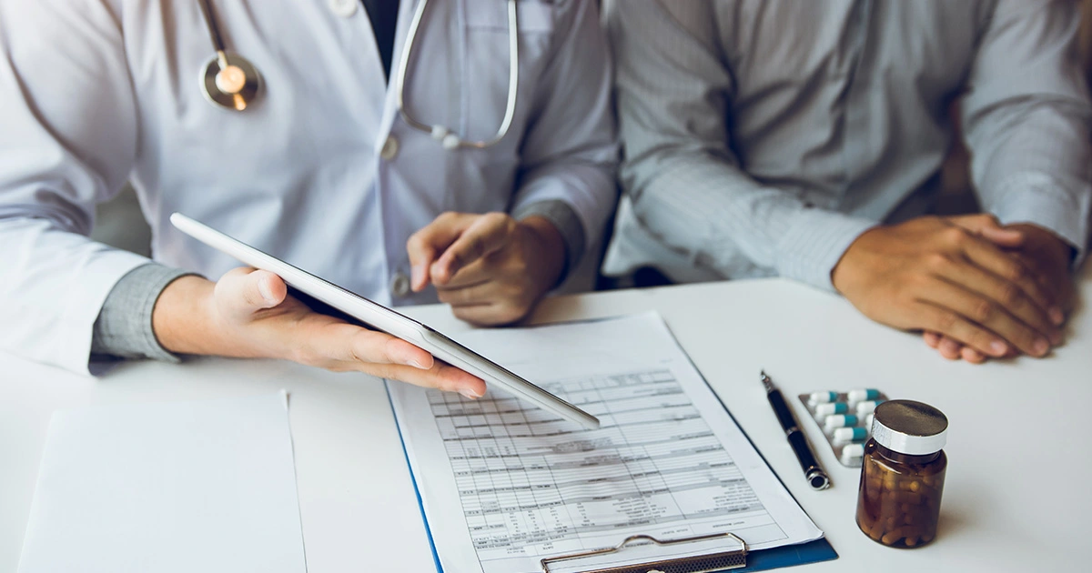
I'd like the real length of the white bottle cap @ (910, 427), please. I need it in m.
Roughly 0.042 metres.

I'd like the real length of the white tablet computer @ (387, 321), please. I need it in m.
Roughly 0.266 metres.

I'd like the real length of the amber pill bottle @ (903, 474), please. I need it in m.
Roughly 0.083 metres.

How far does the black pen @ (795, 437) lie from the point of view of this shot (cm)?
Close to 76.2 centimetres.

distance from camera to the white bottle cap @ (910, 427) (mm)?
The white bottle cap @ (910, 427) sits about 647 millimetres away.

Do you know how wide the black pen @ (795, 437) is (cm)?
My estimate is 1.1 centimetres.

